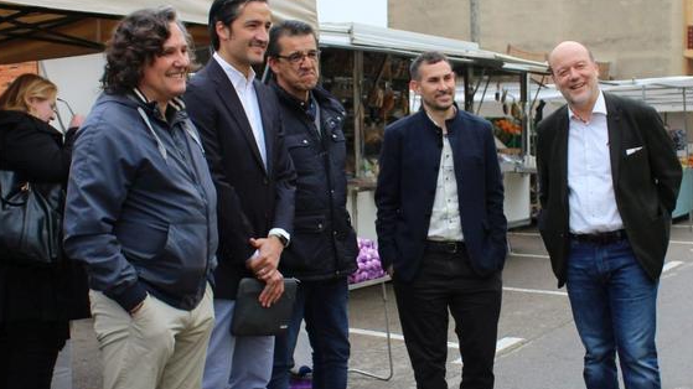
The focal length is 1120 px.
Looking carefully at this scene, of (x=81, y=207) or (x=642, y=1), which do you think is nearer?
(x=81, y=207)

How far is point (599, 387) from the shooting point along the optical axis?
5.20 m

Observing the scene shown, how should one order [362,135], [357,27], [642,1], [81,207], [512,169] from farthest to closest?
[642,1] → [512,169] → [362,135] → [357,27] → [81,207]

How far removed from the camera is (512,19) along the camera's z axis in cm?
3835

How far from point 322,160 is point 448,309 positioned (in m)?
1.12

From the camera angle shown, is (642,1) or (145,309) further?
(642,1)

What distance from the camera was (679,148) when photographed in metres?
24.5

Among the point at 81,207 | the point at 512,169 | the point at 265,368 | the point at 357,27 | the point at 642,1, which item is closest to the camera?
the point at 81,207

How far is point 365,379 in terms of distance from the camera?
7.36m

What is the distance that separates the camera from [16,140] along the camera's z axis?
5.36m

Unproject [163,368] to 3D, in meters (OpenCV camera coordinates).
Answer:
(-0.63, 0.61, 3.91)

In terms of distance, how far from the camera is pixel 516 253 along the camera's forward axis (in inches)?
581

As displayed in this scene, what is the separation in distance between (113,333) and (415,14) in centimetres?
3627

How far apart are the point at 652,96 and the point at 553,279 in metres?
11.5

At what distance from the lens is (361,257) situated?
8.67 meters

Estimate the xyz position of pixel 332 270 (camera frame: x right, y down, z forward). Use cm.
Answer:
(-6, 34, 500)

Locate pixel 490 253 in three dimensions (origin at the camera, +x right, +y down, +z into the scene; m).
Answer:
(0.70, 0.28, 5.38)

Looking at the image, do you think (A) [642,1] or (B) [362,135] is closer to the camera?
(B) [362,135]

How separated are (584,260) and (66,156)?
250 centimetres

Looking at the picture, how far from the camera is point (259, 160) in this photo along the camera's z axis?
15.3 ft

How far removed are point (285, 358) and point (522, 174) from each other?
37.6 ft

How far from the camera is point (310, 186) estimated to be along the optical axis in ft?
16.3

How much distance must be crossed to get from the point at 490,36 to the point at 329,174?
34.6 m
